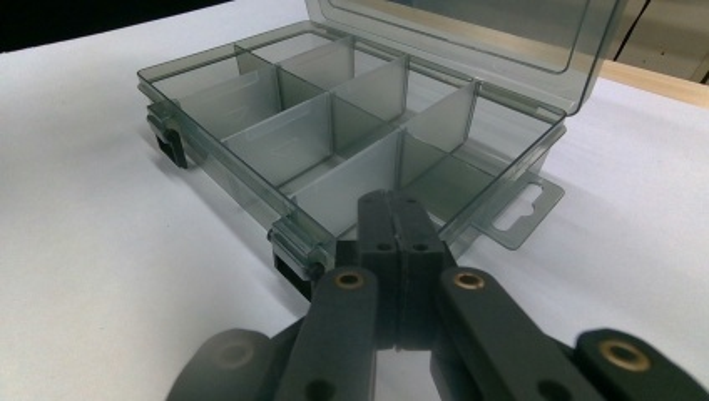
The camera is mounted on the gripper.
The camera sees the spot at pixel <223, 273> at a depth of 15.7 cm.
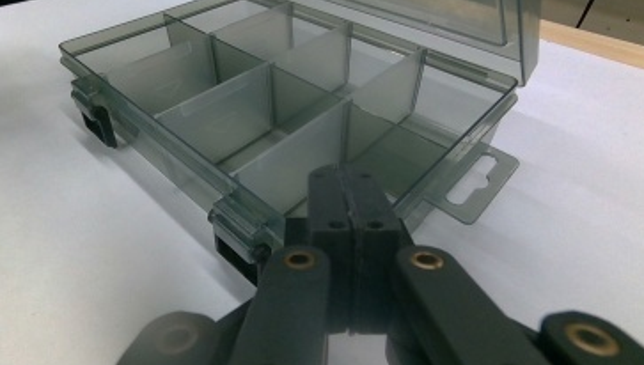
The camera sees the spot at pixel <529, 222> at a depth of 16.9 cm.
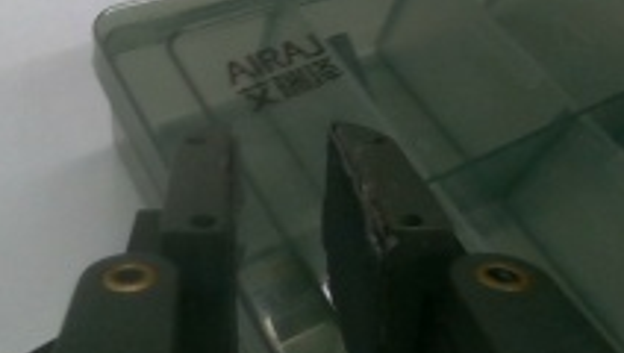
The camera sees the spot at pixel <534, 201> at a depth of 19.1 cm.
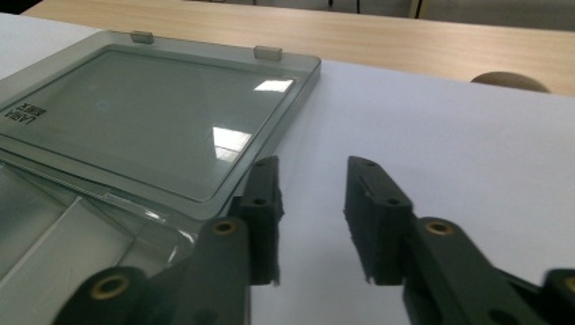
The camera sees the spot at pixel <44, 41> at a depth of 27.8 cm.
